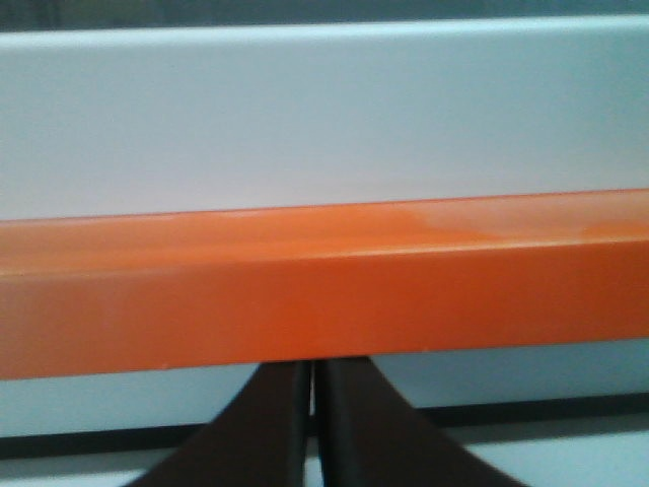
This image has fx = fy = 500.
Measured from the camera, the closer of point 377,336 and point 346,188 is point 377,336.
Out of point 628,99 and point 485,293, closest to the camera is point 485,293.
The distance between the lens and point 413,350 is 9.4 centimeters.
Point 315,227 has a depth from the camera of 10.6 centimeters.
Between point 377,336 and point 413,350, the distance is 0.8 centimeters.
